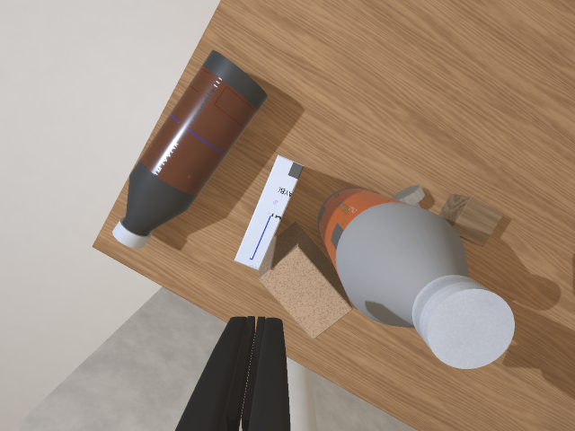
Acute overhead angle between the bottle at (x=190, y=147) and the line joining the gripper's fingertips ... 55 degrees
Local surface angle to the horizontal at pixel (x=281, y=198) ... 0 degrees
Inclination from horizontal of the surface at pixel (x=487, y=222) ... 0 degrees
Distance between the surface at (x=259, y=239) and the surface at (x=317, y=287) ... 0.06 m
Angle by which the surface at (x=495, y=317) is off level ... 0 degrees
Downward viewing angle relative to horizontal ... 81 degrees
